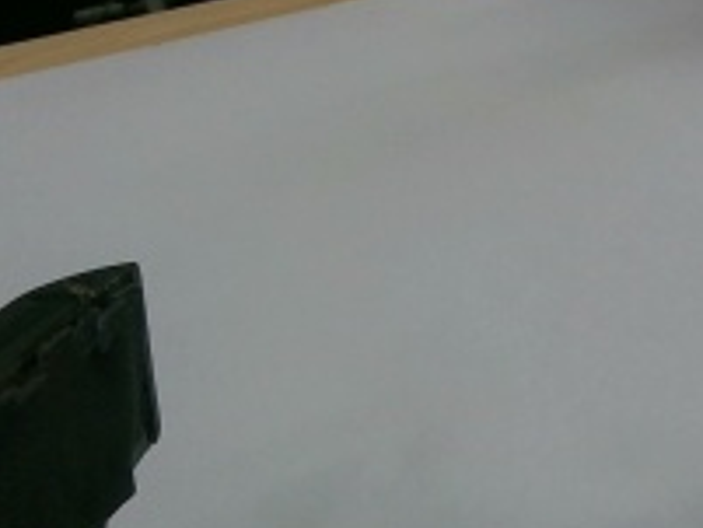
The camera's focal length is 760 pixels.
Determine whether point (666, 211) or point (515, 85) is closer to the camera. Answer: Point (666, 211).
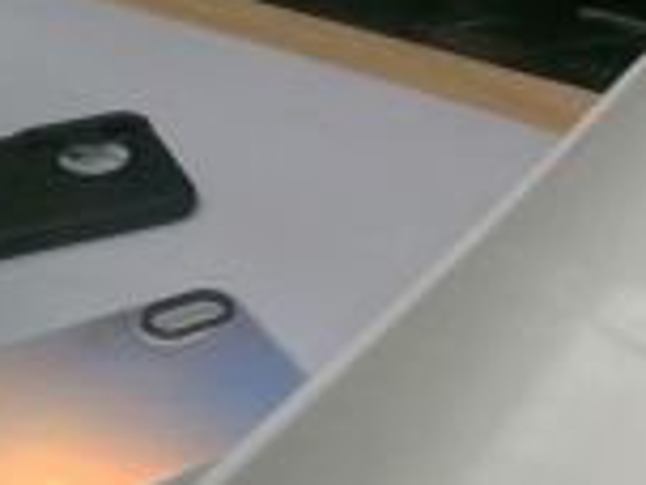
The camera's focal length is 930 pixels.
Determine whether point (384, 142) or point (384, 427) is closer to the camera. Answer: Point (384, 427).
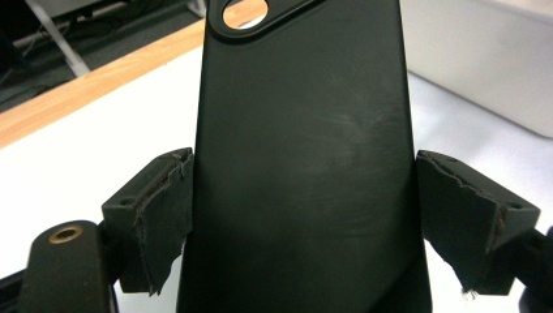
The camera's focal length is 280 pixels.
Determine whether point (446, 90) or point (359, 181) is closer to the camera. Answer: Point (359, 181).
